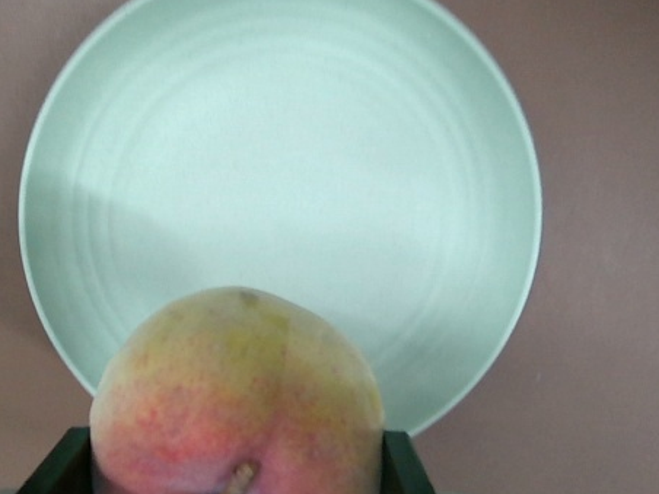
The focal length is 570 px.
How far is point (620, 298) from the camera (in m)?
0.288
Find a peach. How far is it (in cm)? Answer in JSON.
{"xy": [236, 417], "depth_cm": 13.3}
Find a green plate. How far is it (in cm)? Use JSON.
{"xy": [282, 124], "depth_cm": 25.9}
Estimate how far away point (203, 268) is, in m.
0.270
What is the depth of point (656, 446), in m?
0.305
